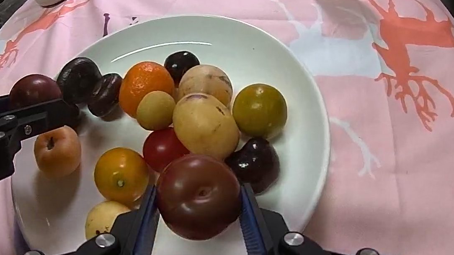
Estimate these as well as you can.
Is the brownish-red tomato-like fruit near <199, 197> narrow enough to be grasped by fingers that can open only to 9cm? yep
Getting the brownish-red tomato-like fruit near <199, 197> to the yellow-orange citrus near <121, 175> means moving it which way on screen, right or left? left
is the brownish-red tomato-like fruit near <199, 197> farther from the camera than the dark purple plum near <253, 164> or closer? one word please closer
Starting at the brownish-red tomato-like fruit near <199, 197> in the picture, would you move down or up to reach the small red tomato near <163, 148>? up
is the small red tomato near <163, 148> left or right of the dark purple plum near <253, 164> in this picture? left
From where the camera sits, is the brownish-red tomato-like fruit near <199, 197> farther or closer than the small red tomato near <163, 148>? closer
